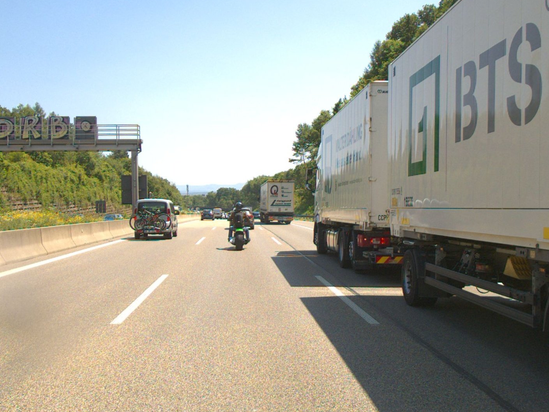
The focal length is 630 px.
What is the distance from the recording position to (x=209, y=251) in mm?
21425

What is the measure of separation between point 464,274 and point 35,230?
1445cm

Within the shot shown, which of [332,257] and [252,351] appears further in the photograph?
[332,257]

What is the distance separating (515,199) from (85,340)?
4.87 meters

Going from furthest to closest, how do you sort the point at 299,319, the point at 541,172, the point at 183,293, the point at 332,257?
the point at 332,257 → the point at 183,293 → the point at 299,319 → the point at 541,172

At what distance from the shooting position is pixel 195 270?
1511 cm

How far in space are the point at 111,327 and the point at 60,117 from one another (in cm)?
3918

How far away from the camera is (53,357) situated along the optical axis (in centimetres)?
623

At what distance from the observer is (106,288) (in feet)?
38.2

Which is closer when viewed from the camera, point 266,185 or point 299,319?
point 299,319

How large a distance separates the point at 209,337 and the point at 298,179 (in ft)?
171

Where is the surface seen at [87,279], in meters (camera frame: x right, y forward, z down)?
(-3.93, 13.03, 1.47)

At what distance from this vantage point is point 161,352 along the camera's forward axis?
6.58m

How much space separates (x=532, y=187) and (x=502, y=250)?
2275mm

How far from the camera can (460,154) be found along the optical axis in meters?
7.92

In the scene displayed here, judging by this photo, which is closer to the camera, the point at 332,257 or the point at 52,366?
the point at 52,366

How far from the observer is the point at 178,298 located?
10.6 metres

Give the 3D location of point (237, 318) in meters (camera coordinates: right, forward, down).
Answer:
(-0.51, 8.66, 1.47)

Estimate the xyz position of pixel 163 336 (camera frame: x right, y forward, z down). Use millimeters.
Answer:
(-1312, 7379, 1466)

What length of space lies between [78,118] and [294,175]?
72.6 ft

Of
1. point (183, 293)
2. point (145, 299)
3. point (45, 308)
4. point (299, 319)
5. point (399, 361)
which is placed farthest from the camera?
point (183, 293)

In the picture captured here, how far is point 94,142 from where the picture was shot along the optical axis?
43186 mm

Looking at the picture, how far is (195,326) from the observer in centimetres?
797
